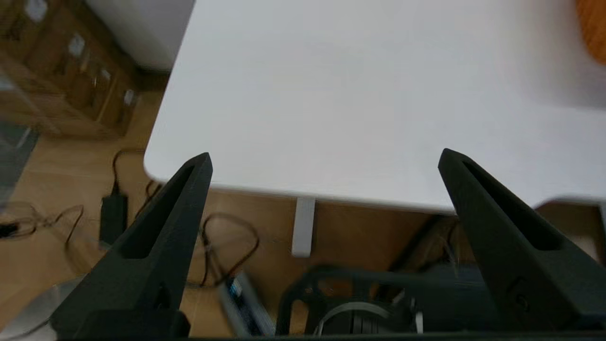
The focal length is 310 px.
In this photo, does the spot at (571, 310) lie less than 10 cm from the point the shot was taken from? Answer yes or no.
Yes
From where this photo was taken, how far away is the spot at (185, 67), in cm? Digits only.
39.0
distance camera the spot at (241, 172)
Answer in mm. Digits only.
334
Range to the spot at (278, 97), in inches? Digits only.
14.4
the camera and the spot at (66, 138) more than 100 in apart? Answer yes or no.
No
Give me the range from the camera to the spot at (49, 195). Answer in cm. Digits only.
120.2
